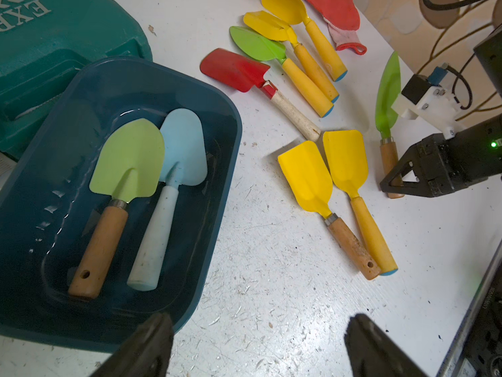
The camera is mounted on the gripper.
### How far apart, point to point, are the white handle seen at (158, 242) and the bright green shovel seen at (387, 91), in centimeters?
That's roughly 35.9 cm.

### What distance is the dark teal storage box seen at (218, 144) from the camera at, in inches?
About 11.4 in.

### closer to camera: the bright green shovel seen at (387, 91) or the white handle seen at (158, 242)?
Going with the white handle.

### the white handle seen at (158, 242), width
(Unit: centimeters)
Approximately 2.3 cm.

